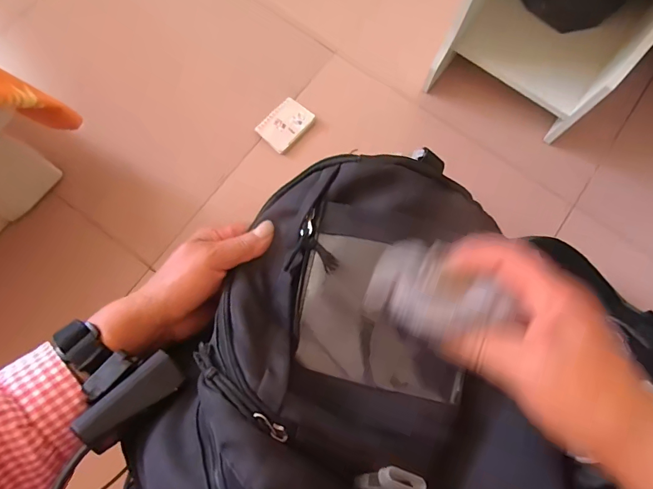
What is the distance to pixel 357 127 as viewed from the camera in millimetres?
890

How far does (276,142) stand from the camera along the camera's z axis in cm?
83.8

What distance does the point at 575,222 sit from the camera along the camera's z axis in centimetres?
82.7

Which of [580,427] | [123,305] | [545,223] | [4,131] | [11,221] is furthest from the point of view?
[545,223]

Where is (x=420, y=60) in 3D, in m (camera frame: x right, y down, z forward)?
(0.198, -0.386, 0.860)

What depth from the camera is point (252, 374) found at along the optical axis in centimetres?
26.0

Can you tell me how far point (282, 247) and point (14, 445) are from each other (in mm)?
213

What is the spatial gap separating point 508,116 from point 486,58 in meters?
0.130

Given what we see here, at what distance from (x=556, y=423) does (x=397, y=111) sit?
0.782 meters

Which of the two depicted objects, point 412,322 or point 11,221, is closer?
point 412,322

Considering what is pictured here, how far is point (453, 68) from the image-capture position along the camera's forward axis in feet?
2.860

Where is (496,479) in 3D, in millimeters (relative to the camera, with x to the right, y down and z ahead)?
(118, 163, 283)

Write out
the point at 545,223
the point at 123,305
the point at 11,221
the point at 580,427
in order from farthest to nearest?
the point at 545,223 > the point at 11,221 > the point at 123,305 > the point at 580,427

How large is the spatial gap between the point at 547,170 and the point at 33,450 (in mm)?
917

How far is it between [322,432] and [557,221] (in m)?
0.761

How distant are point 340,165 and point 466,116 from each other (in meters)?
0.655

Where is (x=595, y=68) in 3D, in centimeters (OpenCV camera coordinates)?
(52.9, -34.5, 80.3)

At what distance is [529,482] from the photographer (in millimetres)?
278

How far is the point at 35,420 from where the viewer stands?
0.259 meters

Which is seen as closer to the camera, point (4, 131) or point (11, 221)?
point (4, 131)

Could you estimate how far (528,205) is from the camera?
860 mm

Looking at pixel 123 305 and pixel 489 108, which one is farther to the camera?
pixel 489 108

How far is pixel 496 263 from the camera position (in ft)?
0.765
